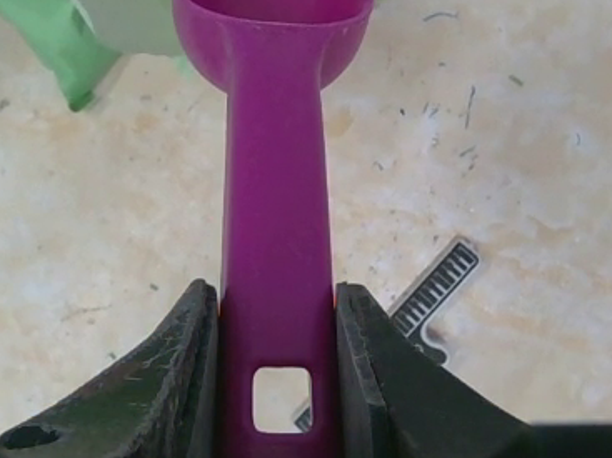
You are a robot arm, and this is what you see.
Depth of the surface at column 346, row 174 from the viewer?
Close to 423 millimeters.

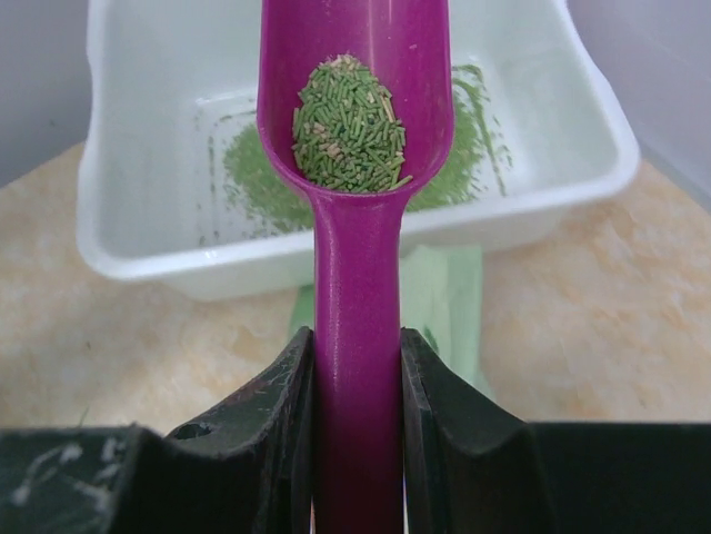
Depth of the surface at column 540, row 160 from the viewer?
Close to 487 millimeters.

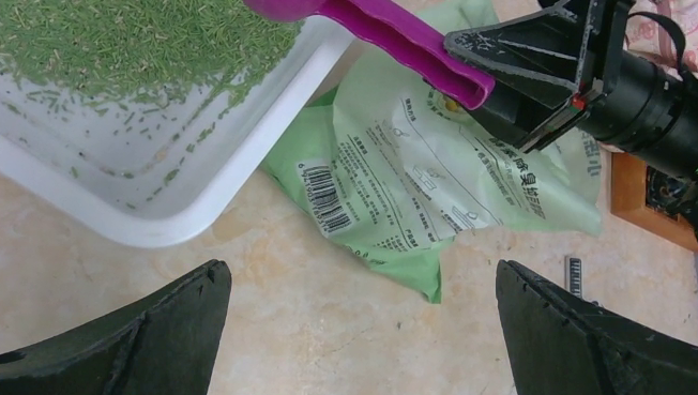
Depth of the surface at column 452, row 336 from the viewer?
Close to 498 millimeters.

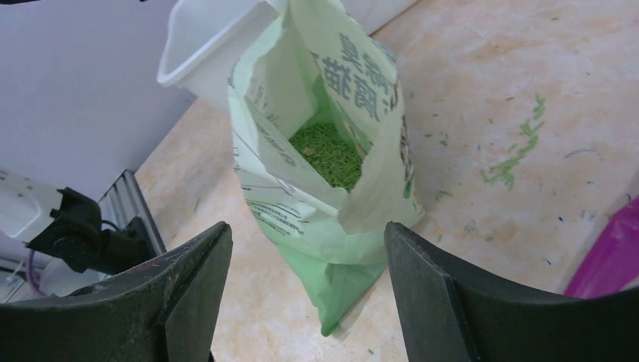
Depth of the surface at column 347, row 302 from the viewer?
Close to 286 millimeters.

